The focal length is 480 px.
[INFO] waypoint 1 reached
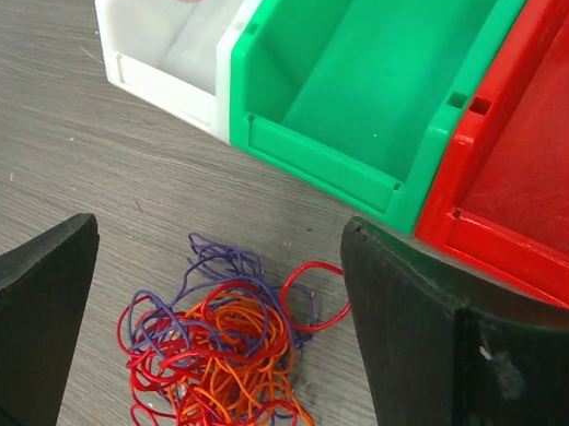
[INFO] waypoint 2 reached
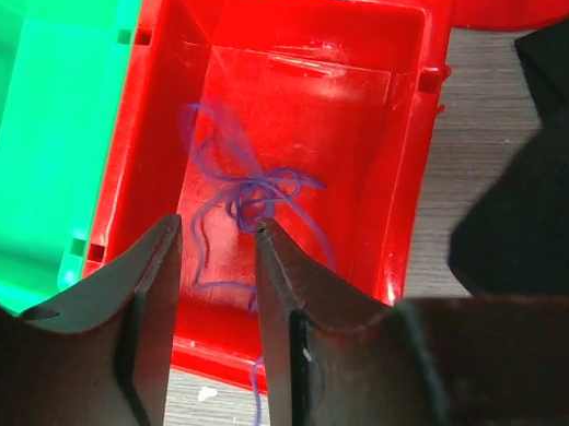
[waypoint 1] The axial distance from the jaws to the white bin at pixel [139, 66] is 7 in.
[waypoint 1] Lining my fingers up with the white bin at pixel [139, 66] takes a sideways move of 2 in left.
